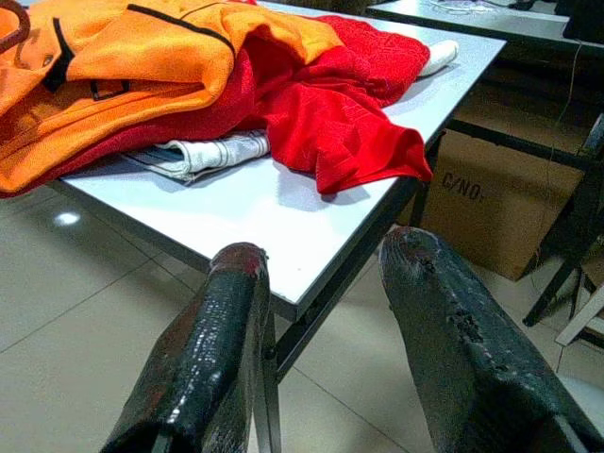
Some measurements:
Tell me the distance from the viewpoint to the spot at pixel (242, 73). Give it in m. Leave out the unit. 0.282
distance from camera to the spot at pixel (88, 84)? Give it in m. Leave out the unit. 0.290
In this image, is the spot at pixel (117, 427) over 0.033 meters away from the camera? Yes.
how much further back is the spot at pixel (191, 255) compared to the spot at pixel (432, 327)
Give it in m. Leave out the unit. 0.157
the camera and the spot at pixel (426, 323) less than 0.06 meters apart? No.
